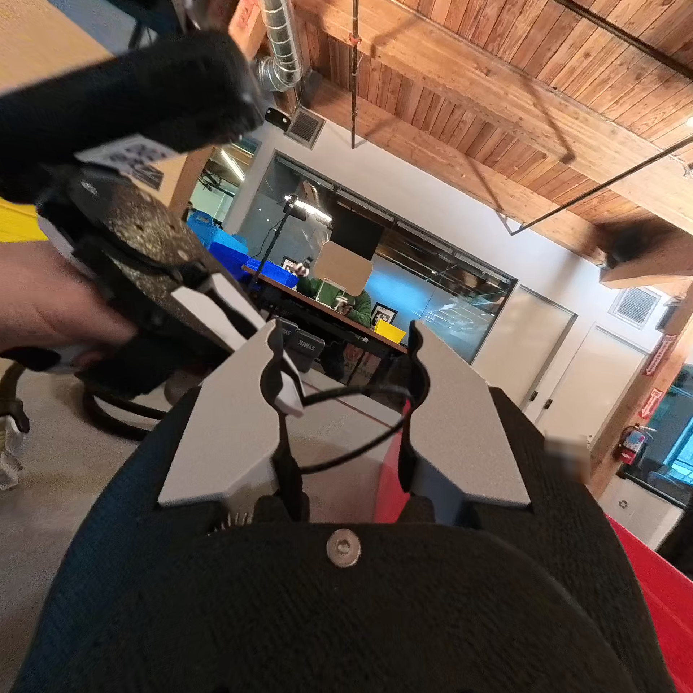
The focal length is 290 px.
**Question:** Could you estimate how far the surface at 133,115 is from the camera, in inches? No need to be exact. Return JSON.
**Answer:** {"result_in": 4}

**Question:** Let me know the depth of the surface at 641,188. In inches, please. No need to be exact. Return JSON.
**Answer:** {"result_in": 102}

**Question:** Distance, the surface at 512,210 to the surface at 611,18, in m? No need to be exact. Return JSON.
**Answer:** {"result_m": 1.95}

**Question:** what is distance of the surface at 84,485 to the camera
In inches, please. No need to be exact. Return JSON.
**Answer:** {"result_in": 7}

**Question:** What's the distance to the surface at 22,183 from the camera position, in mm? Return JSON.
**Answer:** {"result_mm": 118}

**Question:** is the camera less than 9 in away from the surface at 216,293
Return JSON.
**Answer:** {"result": true}

